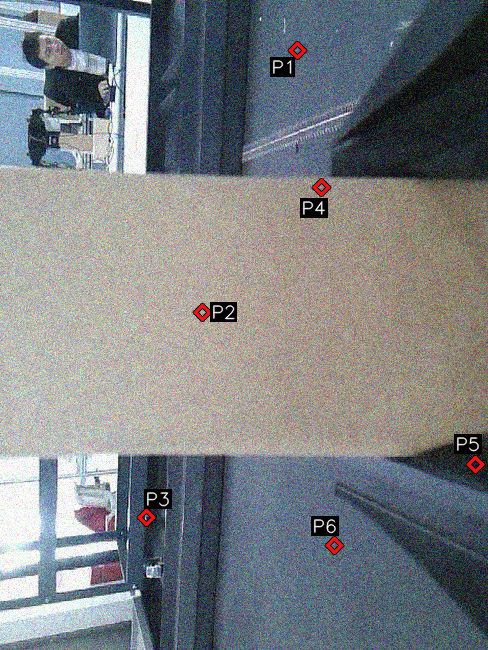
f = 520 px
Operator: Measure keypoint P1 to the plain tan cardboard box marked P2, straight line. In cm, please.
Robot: 77.2 cm
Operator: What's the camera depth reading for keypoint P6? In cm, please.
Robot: 64.8 cm
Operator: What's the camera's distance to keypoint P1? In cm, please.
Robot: 74.7 cm
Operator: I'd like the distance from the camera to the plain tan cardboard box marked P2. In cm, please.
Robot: 8.6 cm
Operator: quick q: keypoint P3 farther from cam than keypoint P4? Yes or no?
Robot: Yes
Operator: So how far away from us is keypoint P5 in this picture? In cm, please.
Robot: 8.0 cm
